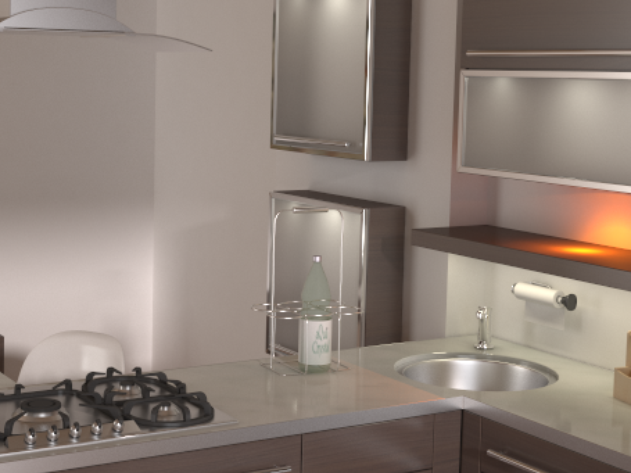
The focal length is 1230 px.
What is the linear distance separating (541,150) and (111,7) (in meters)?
1.23

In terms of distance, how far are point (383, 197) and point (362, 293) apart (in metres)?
0.36

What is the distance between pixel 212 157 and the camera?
5.47 meters

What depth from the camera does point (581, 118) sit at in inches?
124

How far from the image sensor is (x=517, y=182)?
3821 mm

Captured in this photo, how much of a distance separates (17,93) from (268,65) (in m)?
1.28

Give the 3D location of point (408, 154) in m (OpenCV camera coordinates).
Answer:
(0.30, -0.27, 4.03)

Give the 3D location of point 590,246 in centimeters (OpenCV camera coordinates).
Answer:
(77, 3, 351)

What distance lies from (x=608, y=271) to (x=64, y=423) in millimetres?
1387

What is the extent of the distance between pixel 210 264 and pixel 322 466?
2623mm

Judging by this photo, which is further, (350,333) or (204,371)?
(350,333)

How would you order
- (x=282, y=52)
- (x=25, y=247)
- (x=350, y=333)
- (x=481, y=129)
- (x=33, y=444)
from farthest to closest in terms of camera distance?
1. (x=25, y=247)
2. (x=282, y=52)
3. (x=350, y=333)
4. (x=481, y=129)
5. (x=33, y=444)

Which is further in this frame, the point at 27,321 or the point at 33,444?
the point at 27,321

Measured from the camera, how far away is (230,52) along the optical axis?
17.3ft

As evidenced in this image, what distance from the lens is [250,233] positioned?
522 centimetres

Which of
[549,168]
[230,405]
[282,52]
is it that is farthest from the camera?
[282,52]

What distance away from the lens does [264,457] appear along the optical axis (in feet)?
9.52

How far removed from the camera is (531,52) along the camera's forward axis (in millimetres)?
3239

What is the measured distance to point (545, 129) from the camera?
3.27 meters

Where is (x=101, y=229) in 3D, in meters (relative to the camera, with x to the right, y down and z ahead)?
(-1.03, -0.03, 5.87)

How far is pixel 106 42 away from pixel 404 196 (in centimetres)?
227

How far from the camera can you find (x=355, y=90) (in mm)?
3982

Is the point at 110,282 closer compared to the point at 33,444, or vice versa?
the point at 33,444
